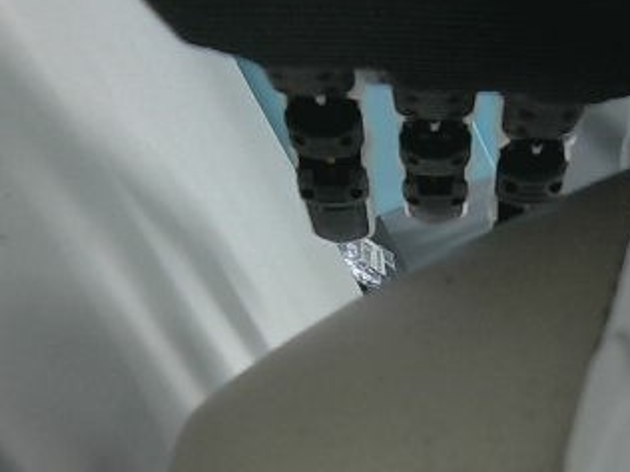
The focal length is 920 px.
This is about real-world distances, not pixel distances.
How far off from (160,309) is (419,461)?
0.402 feet

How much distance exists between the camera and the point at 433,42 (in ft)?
0.294

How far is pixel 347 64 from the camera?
9.5 cm

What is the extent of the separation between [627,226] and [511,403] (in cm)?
2.5

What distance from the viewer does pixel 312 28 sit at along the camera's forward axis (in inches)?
3.58

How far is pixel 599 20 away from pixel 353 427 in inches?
2.24

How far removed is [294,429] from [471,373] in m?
0.027

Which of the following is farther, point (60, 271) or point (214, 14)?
point (60, 271)

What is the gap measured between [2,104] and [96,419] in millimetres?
69

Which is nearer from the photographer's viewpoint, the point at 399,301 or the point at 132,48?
the point at 399,301

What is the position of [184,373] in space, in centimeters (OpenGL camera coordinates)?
(-3.0, -3.2, -21.7)

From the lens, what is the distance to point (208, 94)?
14.28 inches

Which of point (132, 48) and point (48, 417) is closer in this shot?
point (48, 417)

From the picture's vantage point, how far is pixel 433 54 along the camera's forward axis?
91mm

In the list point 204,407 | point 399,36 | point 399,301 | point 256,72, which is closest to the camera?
point 399,36

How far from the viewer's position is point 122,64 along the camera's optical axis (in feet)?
0.930

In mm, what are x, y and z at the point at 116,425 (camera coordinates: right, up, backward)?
(-37, -36, -176)

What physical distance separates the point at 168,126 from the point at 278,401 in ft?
0.609

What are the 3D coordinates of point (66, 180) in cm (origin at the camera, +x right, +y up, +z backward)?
(-5.3, 1.2, -20.8)

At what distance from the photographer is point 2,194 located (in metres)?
0.181

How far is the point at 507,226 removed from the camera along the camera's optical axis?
0.116m

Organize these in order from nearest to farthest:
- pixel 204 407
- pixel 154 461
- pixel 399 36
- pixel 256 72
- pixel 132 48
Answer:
pixel 399 36 → pixel 204 407 → pixel 154 461 → pixel 132 48 → pixel 256 72

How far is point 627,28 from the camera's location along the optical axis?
0.085 metres
